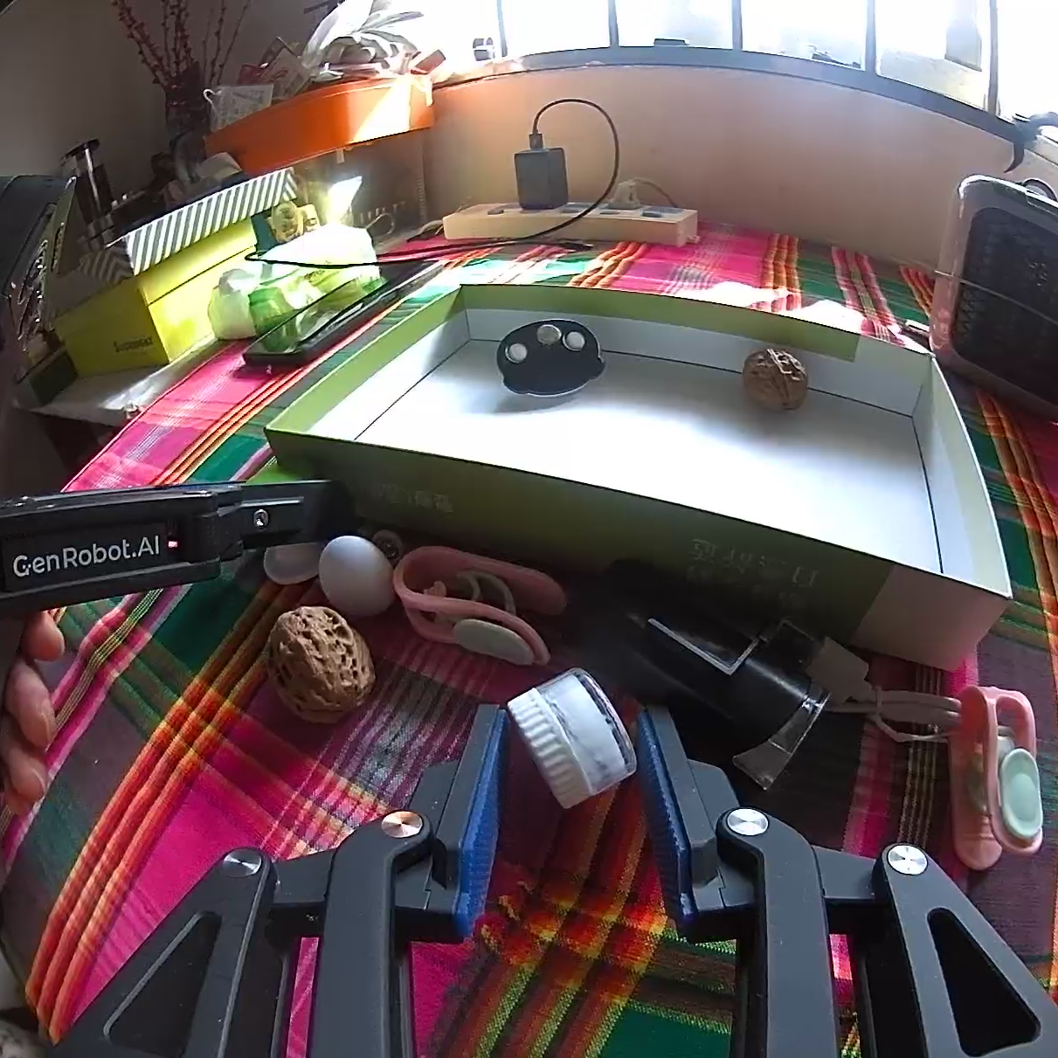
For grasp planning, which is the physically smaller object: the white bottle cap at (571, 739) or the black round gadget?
white bottle cap

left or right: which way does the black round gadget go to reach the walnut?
right

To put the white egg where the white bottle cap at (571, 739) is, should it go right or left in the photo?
right

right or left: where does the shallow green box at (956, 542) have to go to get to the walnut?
left

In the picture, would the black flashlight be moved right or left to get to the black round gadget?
left

